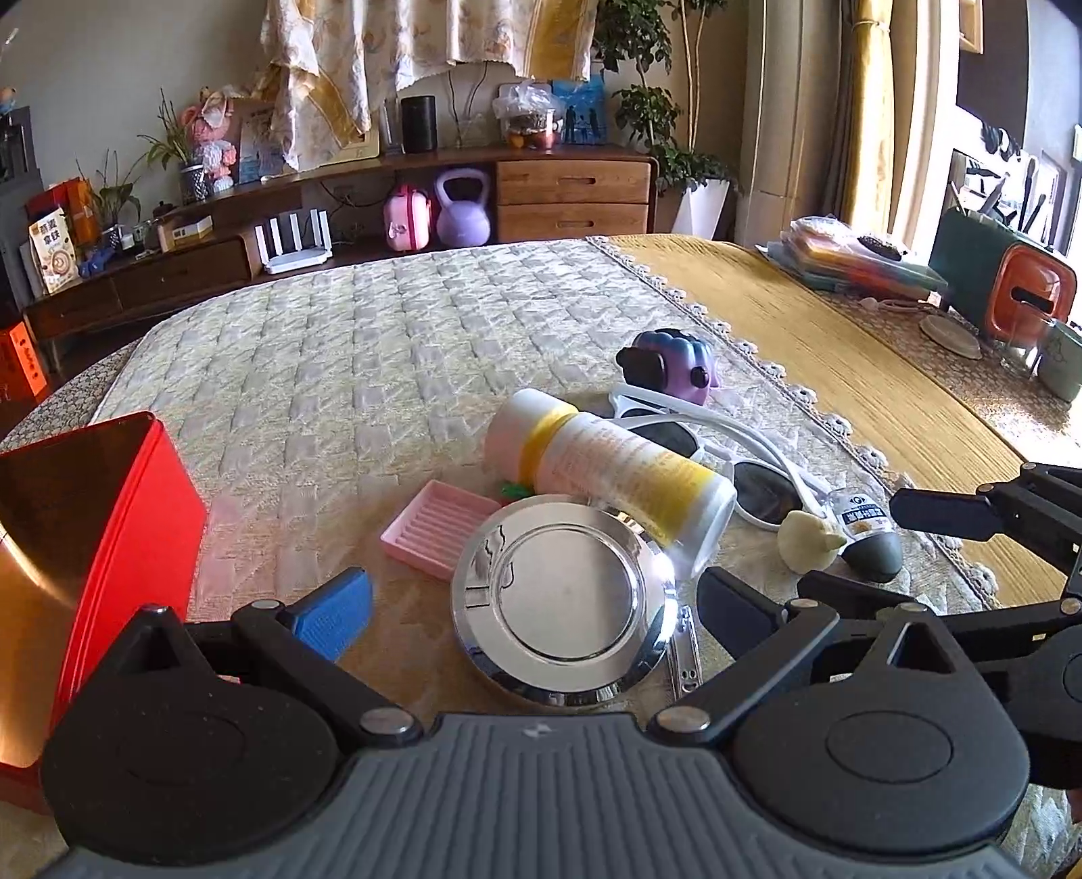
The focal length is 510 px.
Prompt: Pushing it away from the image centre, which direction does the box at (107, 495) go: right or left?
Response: Left.

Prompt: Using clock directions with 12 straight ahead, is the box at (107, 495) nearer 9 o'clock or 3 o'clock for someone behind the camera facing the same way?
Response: 9 o'clock.

